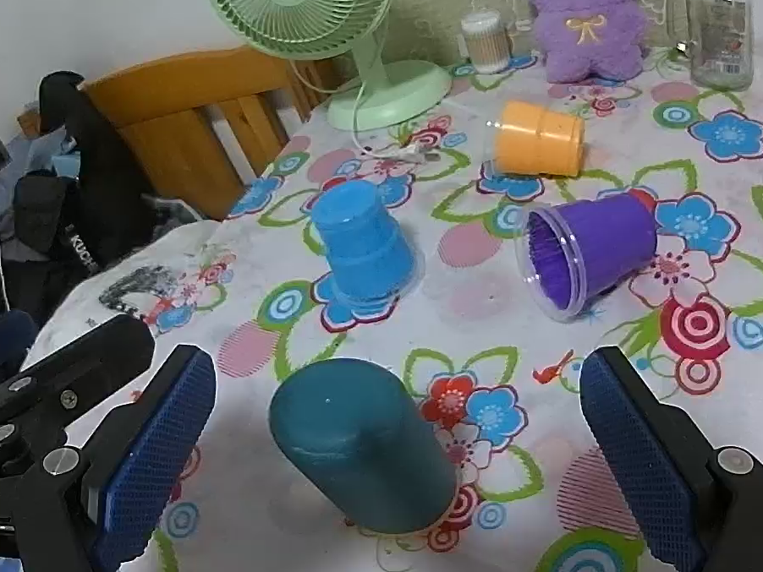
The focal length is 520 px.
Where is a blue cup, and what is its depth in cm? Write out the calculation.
Pixel: (369, 253)
Opposite edges: (330, 188), (389, 298)
Size in pixels = √((389 − 330)² + (298 − 188)²) = 125 px
True size ≈ 9.3 cm
Distance from the camera = focal length × true size / size in pixels = 520 × 9.3 / 125 = 38.7 cm
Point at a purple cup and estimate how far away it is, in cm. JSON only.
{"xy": [576, 249], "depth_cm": 29.2}
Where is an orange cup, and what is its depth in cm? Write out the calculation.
Pixel: (534, 139)
Opposite edges: (492, 136), (583, 140)
Size in pixels = √((583 − 492)² + (140 − 136)²) = 91 px
True size ≈ 7.8 cm
Distance from the camera = focal length × true size / size in pixels = 520 × 7.8 / 91 = 44.6 cm
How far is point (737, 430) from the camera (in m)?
0.224
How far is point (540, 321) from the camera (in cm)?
33.6
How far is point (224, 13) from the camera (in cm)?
55.6
